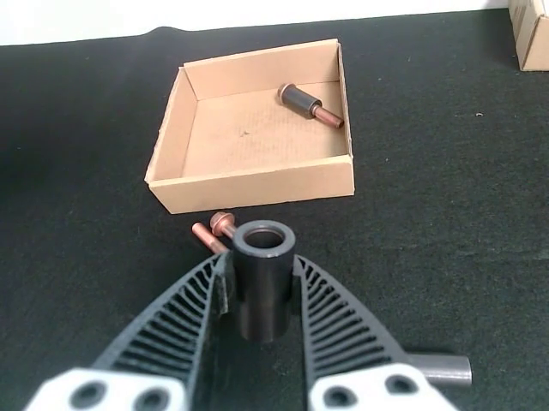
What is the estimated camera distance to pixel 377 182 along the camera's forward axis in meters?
0.303

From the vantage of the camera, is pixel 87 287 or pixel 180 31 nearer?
pixel 87 287

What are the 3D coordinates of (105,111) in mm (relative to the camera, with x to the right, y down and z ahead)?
(-184, -99, 437)

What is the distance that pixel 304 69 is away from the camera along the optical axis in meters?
0.367

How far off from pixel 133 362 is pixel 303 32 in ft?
1.426

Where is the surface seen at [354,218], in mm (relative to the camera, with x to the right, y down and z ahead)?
(62, 14, 288)

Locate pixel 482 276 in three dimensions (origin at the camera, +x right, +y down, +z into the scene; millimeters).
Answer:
(132, 48, 244)

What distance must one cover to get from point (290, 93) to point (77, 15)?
340 mm

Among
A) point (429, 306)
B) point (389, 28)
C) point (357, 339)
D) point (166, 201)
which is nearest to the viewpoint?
point (357, 339)

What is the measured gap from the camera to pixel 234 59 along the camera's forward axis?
0.359 metres

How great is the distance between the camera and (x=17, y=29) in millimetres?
537

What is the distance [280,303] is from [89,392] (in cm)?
6.6

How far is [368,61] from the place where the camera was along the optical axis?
395 mm

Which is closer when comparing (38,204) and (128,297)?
(128,297)

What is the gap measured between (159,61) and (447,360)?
0.430 metres

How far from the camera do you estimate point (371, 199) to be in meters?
0.295

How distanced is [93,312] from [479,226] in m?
0.280

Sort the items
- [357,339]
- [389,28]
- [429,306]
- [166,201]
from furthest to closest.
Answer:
1. [389,28]
2. [166,201]
3. [429,306]
4. [357,339]

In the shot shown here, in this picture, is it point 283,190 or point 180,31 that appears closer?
point 283,190

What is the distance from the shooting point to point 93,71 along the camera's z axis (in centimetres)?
49.4

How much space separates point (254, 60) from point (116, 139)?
0.166m

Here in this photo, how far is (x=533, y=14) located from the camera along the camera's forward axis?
31.1 cm

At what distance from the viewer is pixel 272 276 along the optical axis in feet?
0.391
